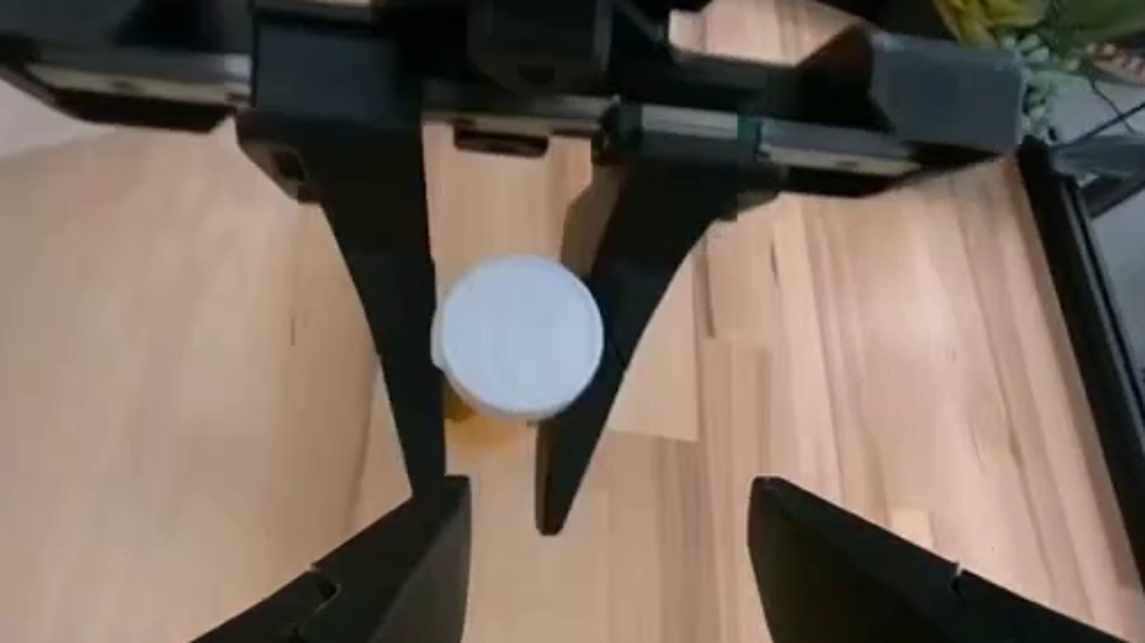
In reality, the cap seen at (518, 337) is 2.7 centimetres wide.
The cap seen at (518, 337) lies at roughly 11.4 centimetres from the camera.
